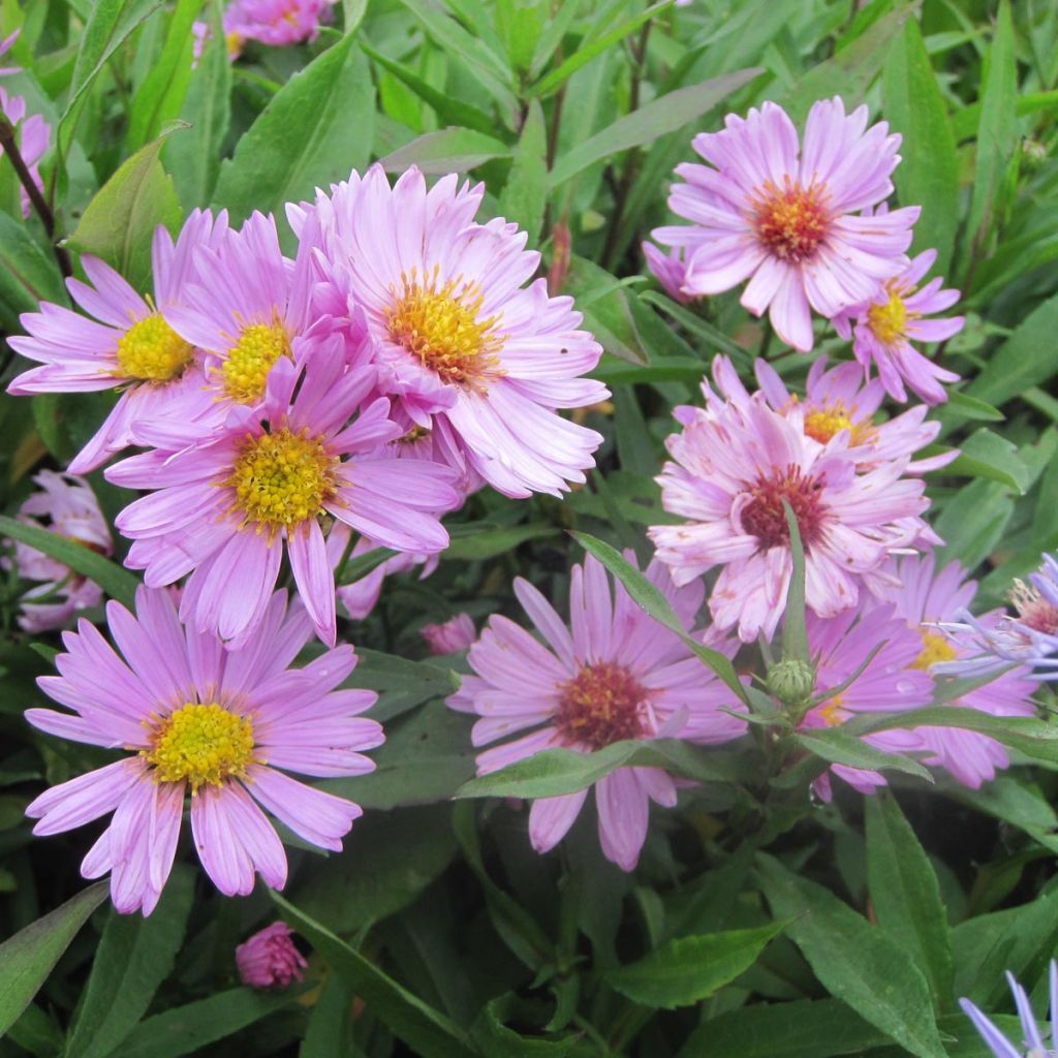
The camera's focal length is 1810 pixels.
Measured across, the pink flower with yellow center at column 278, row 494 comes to 3.0 centimeters.
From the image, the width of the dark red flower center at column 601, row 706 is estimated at 1.2 centimeters.
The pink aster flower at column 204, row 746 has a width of 3.8 centimeters.
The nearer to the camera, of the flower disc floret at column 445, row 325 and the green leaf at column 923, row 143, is the flower disc floret.
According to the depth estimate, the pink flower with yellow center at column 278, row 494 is 17.9 centimeters from the camera.
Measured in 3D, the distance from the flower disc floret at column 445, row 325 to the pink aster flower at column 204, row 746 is 5.1 centimeters.
